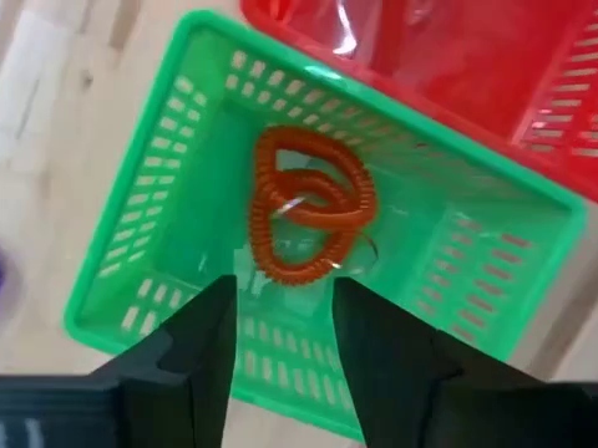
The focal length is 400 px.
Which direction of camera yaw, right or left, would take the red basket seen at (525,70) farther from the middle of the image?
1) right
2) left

2

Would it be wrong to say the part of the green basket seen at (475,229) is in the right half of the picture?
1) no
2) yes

1

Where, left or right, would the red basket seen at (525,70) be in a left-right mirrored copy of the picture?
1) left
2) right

1

